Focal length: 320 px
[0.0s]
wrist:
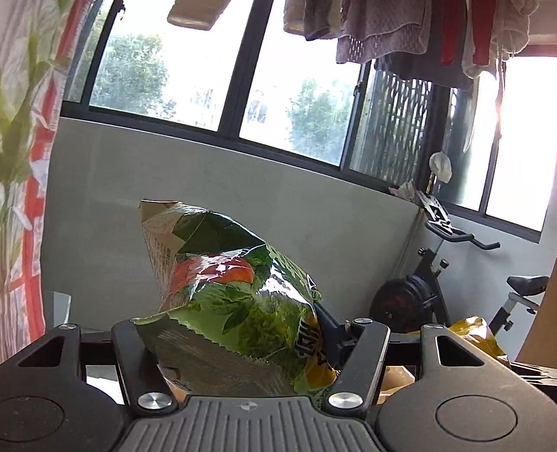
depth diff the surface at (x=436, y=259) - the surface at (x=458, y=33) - 0.78 m
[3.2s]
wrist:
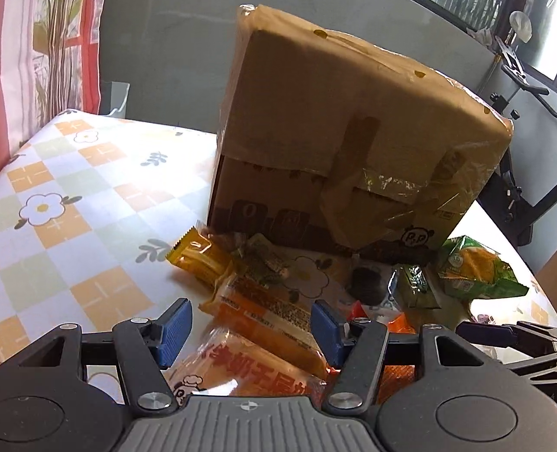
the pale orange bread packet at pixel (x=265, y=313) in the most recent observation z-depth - 0.25 m
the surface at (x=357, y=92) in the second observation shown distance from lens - 0.24 m
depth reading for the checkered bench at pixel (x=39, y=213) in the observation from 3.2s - 0.28 m
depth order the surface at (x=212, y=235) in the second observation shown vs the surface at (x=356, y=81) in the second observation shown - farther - The surface at (x=212, y=235) in the second observation shown
